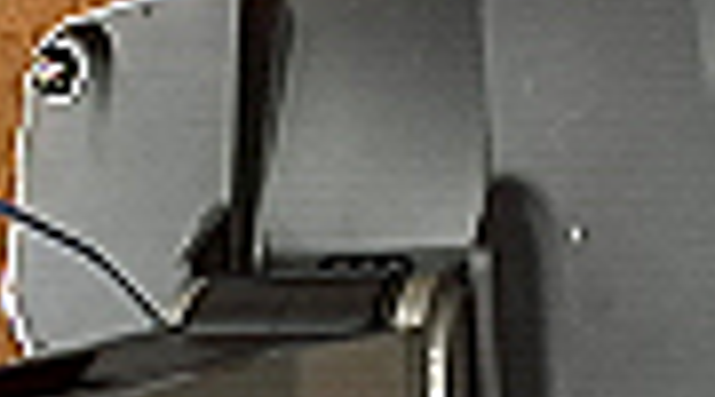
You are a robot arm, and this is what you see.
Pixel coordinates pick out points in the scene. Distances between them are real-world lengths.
the point at (91, 138)–the point at (35, 194) distance: 7 cm
the point at (35, 194) range from camera: 61 cm
the point at (536, 27) z distance from camera: 43 cm
more remote of the point at (3, 3) and the point at (91, 115): the point at (3, 3)
distance camera to the point at (91, 138): 59 cm
sensor-to-point at (250, 123) distance: 54 cm
the point at (417, 337) distance from viewpoint: 34 cm
the point at (91, 115)–the point at (536, 27) distance: 36 cm
